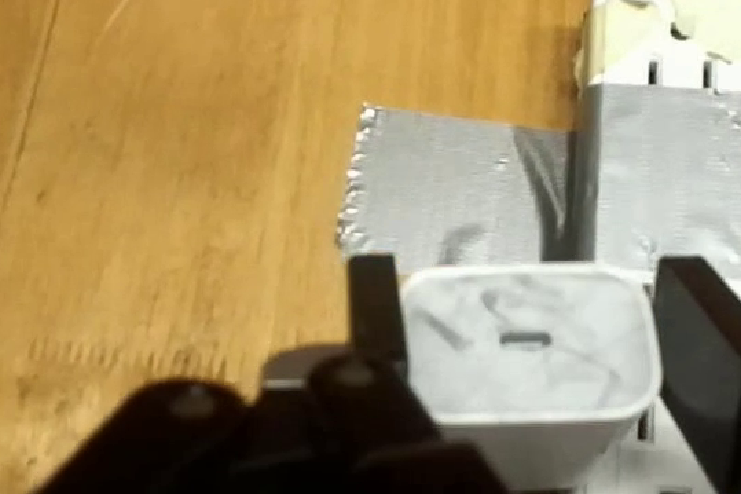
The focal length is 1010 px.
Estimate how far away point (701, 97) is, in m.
0.241
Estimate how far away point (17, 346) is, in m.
0.267
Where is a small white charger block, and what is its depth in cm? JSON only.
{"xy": [535, 352], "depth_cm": 16.0}
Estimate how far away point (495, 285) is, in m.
0.166
